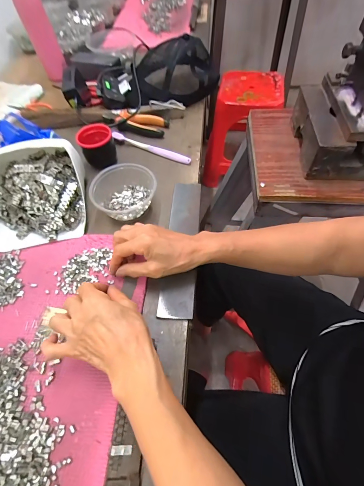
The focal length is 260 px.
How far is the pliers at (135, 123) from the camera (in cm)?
57.5
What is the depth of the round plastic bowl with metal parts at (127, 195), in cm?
43.6
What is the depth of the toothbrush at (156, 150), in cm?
53.0
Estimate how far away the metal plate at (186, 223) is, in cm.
40.8
